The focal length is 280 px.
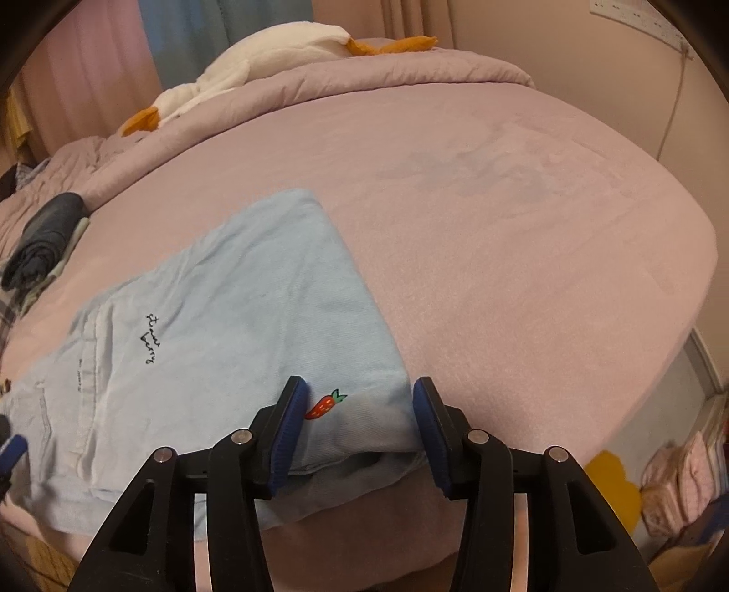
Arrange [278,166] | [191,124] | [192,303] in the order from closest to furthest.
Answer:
[192,303]
[278,166]
[191,124]

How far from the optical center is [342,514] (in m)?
0.092

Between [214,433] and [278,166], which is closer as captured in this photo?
[214,433]

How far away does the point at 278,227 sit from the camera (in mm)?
154

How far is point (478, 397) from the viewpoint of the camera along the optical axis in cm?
11.1

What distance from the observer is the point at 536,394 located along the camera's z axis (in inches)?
4.21

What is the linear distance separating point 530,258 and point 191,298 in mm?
208

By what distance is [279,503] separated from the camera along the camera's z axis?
0.293ft

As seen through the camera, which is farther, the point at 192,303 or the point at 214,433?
the point at 192,303

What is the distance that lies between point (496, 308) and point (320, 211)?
0.378 ft

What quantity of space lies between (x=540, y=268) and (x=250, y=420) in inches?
6.97

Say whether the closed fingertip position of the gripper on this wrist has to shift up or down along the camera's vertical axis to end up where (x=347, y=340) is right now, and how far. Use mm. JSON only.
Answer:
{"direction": "up", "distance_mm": 24}

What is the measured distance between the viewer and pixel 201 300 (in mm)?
147

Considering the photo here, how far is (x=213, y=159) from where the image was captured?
344 millimetres

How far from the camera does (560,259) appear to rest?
0.483 feet

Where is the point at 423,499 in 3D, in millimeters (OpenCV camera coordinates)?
(24, 74, 92)

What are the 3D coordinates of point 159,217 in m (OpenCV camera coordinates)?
(-0.250, -0.118, 0.265)

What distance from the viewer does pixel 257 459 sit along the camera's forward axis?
0.067 metres

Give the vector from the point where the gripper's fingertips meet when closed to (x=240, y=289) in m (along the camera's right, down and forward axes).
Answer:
(-0.069, -0.049, 0.015)

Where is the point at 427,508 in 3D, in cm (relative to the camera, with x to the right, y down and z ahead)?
(2.5, 7.7, 9.0)

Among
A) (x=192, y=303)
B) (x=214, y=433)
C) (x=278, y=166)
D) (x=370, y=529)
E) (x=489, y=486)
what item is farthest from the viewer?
(x=278, y=166)

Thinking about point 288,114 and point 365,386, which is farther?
point 288,114

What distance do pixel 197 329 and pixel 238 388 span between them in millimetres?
49

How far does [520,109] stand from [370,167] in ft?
1.172

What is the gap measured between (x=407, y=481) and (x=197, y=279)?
0.157 metres

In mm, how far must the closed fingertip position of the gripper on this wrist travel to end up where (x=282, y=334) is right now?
48

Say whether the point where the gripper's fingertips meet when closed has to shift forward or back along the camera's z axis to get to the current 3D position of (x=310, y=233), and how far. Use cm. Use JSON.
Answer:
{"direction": "forward", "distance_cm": 2.2}
